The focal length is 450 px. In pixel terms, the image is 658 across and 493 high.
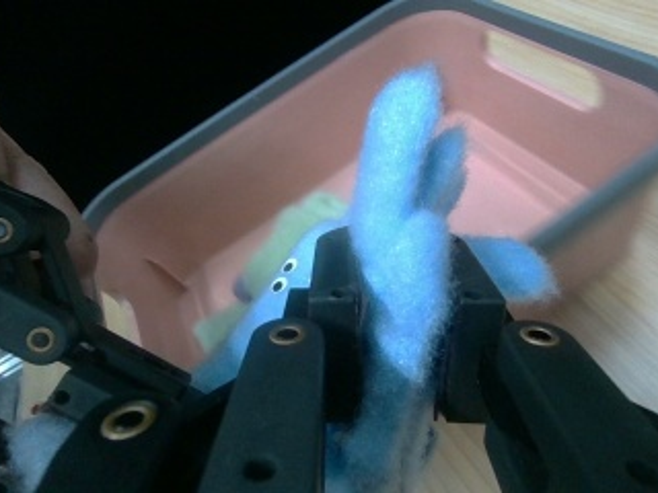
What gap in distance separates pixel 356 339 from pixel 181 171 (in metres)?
0.237

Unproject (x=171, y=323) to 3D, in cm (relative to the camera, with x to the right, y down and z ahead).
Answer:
(-10.2, 5.0, 29.2)

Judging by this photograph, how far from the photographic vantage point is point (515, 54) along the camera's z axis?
0.264 m

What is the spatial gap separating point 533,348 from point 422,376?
0.020 metres

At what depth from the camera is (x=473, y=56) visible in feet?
0.901

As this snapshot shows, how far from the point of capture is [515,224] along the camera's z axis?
0.841 feet

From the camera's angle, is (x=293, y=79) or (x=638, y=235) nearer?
(x=638, y=235)

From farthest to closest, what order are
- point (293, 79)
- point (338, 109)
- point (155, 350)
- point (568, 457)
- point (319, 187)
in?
point (319, 187) → point (338, 109) → point (293, 79) → point (155, 350) → point (568, 457)

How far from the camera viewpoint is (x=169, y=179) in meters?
0.282

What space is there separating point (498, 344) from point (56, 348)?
7.7 centimetres

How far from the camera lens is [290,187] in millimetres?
322

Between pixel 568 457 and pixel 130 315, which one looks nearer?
pixel 568 457

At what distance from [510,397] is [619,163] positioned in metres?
0.204

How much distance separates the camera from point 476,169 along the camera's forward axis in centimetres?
28.8

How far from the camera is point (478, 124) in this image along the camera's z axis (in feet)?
1.012

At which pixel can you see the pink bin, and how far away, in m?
(566, 210), 0.153 m

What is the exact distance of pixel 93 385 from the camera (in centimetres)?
8.0

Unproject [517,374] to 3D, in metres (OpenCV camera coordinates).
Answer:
(0.027, 0.019, 0.064)
